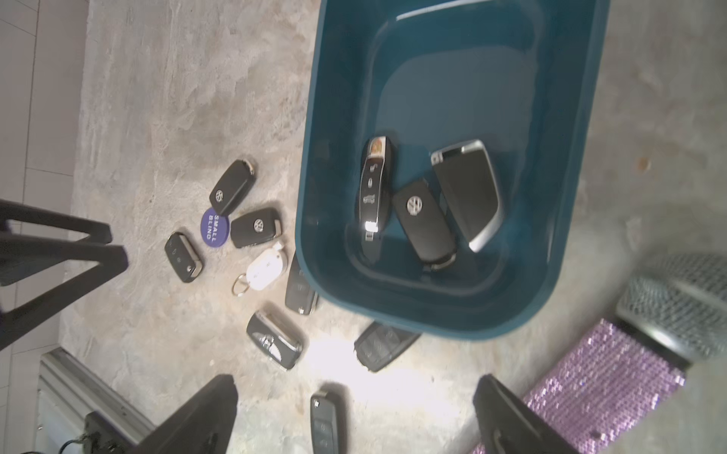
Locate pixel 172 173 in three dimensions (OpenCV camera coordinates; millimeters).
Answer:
(-264, -87, 371)

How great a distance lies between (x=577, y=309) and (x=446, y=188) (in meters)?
0.121

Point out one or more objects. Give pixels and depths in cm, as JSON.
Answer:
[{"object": "car key", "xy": [423, 220], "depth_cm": 20.9}, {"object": "teal storage box", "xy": [452, 78], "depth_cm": 21.4}]

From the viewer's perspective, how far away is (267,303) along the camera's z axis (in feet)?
0.975

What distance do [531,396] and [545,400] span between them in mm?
10

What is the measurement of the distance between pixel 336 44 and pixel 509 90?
143mm

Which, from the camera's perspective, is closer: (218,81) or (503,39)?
(503,39)

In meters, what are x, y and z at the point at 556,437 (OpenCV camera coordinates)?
(0.052, 0.047, 0.064)

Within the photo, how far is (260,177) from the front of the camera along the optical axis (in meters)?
0.305

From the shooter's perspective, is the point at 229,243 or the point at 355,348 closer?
the point at 355,348

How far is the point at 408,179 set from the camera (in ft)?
0.753

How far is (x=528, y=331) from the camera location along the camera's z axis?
0.194 m

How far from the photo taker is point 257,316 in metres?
0.282

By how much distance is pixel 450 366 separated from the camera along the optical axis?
21.6 cm

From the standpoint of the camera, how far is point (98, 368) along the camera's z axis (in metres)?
0.457

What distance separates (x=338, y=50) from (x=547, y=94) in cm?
16.1

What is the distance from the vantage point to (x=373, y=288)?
8.64 inches
